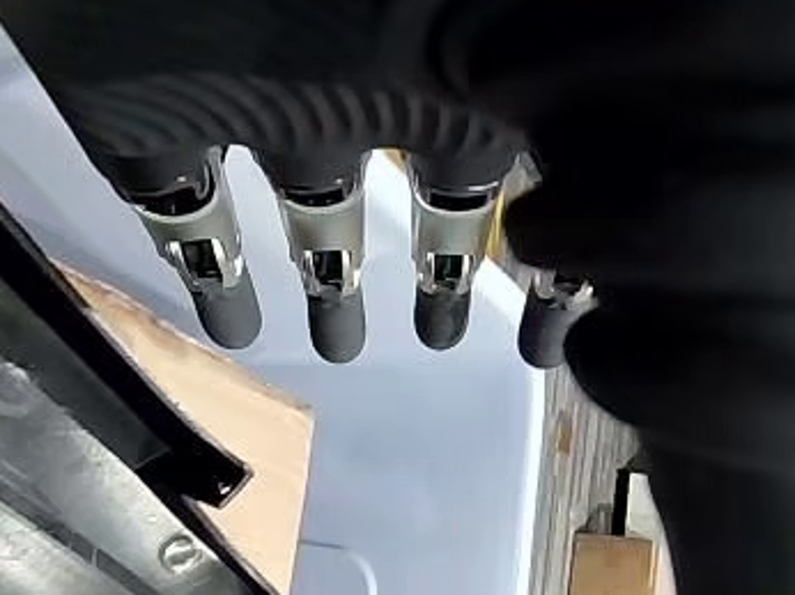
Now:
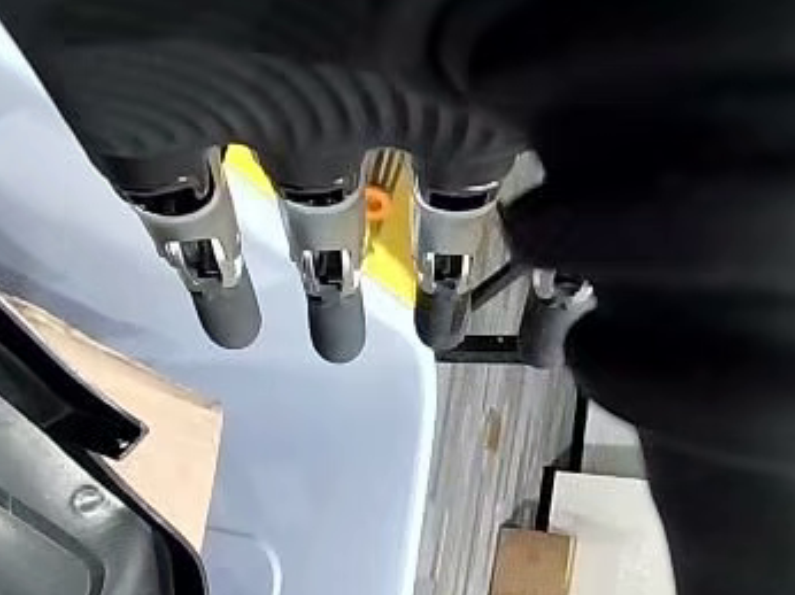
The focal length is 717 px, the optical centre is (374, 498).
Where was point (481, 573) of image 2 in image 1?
[557, 581]
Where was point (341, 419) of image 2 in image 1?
[437, 424]
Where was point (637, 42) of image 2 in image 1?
on the gripper
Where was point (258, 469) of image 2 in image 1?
[345, 485]
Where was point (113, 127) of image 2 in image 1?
on the gripper
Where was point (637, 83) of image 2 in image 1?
on the gripper
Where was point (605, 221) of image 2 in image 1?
on the gripper
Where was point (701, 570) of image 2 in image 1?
on the gripper
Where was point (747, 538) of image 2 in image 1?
on the gripper
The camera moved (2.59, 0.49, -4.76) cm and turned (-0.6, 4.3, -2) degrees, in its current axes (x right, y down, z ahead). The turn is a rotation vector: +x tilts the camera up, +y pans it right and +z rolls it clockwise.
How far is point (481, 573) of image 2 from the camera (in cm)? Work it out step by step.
Same point in image 1: (557, 581)
Lens distortion: small
Without the rotation = (557, 581) rotated by (0.6, -4.3, 2) degrees = (498, 577)
Shift in x = 498 − 481 = 17 px
Pixels from centre = 498 − 374 = 124 px
Depth = (focal length × move right − pixels from centre × move ahead) ÷ shift = (717 × 2.59 − 124 × (-4.76)) ÷ 17 = (1857.03 − (-590.24)) ÷ 17 = 2447.27 ÷ 17 = 144.0 cm
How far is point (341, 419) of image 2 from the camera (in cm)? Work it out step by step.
Same point in image 1: (437, 424)
Lens distortion: small
Without the rotation = (437, 424) rotated by (0.6, -4.3, 2) degrees = (386, 418)
Shift in x = 386 − 341 = 45 px
Pixels from centre = 386 − 374 = 12 px
Depth = (focal length × move right − pixels from centre × move ahead) ÷ shift = (717 × 2.59 − 12 × (-4.76)) ÷ 45 = (1857.03 − (-57.12)) ÷ 45 = 1914.15 ÷ 45 = 42.5 cm
